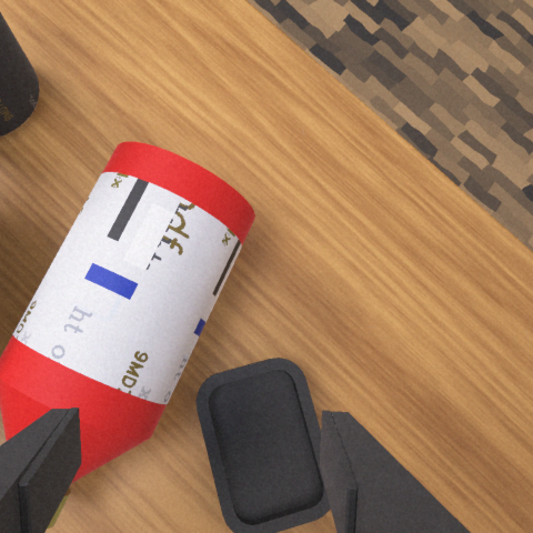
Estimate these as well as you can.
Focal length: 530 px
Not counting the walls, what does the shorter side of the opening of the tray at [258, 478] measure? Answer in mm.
About 42mm

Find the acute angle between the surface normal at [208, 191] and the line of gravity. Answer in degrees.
About 26°

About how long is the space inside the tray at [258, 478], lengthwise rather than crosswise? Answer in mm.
About 63mm

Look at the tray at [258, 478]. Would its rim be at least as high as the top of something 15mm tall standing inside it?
No

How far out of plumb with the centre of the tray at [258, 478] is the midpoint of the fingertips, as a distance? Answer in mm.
About 33mm

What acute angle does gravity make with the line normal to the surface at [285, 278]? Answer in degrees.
About 0°

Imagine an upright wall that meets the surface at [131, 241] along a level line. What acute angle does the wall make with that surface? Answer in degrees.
About 87°

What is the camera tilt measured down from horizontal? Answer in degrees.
About 78°

